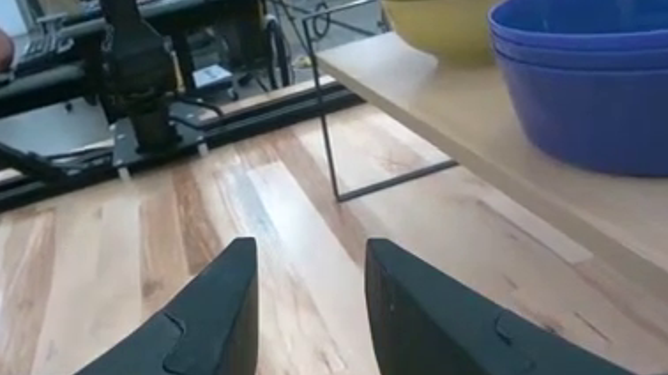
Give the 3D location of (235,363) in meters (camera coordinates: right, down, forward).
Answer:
(-0.013, 0.023, 0.075)

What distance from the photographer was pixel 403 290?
8.6 cm

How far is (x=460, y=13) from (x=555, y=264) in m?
0.201

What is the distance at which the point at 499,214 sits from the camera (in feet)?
1.674

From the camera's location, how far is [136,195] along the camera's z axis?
2.232ft

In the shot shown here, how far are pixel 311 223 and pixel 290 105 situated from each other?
1.085ft

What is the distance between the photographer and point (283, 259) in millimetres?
502

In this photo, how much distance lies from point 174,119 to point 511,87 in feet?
1.982

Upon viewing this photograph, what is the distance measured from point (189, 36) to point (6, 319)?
0.921 m

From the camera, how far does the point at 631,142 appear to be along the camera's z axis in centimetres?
22.0

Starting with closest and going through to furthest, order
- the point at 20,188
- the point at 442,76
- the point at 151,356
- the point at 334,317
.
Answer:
the point at 151,356 < the point at 442,76 < the point at 334,317 < the point at 20,188

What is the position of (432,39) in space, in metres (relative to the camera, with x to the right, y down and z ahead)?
(0.060, -0.093, 0.368)

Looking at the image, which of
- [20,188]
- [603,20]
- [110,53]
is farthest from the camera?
[20,188]

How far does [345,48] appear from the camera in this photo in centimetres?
49.9

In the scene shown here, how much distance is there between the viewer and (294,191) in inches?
24.24

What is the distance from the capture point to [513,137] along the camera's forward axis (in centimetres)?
28.3

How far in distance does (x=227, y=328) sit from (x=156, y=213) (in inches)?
23.25

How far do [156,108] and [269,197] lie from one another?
234 mm

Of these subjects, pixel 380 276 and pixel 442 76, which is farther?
pixel 442 76

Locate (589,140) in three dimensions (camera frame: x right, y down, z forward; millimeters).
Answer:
(95, -18, 229)

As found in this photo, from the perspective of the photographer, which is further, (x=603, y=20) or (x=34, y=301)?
(x=34, y=301)

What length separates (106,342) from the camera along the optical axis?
43.7 centimetres
